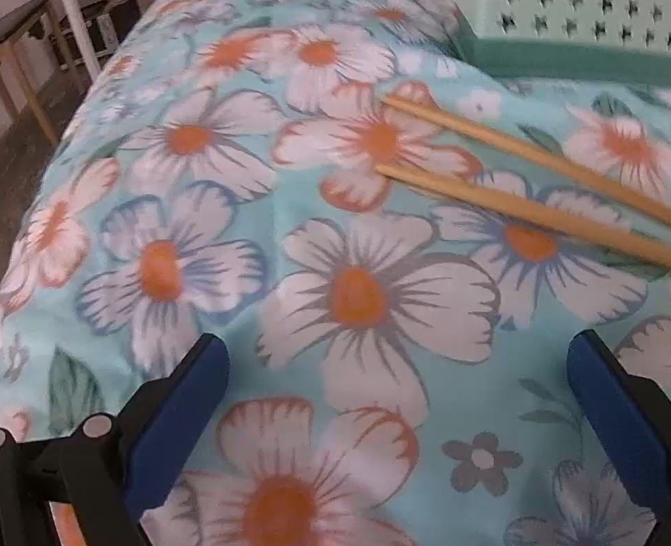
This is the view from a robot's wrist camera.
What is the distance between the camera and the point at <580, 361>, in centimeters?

9.3

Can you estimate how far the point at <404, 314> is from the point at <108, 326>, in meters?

0.089

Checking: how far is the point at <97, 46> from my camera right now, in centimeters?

138.3

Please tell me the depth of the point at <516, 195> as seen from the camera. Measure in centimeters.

13.5

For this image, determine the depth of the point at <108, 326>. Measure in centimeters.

11.8

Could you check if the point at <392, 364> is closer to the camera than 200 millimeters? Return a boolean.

True

